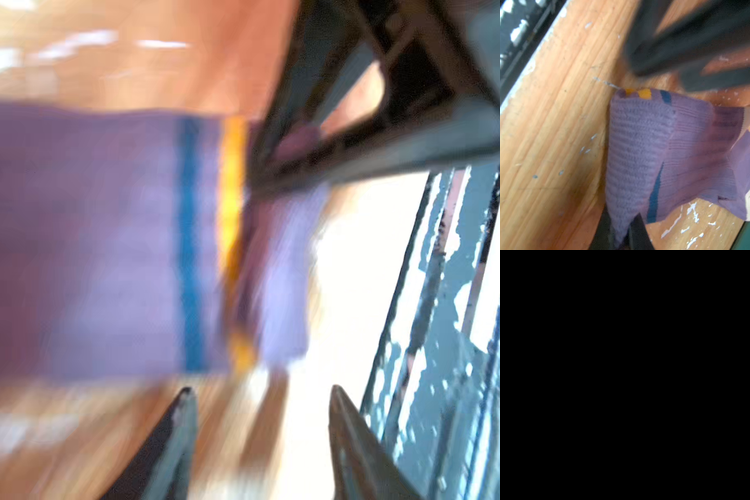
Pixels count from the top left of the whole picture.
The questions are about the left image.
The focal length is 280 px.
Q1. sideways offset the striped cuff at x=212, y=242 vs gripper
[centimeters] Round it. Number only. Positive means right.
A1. -2

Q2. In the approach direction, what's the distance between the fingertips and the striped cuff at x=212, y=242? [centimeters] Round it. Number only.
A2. 4

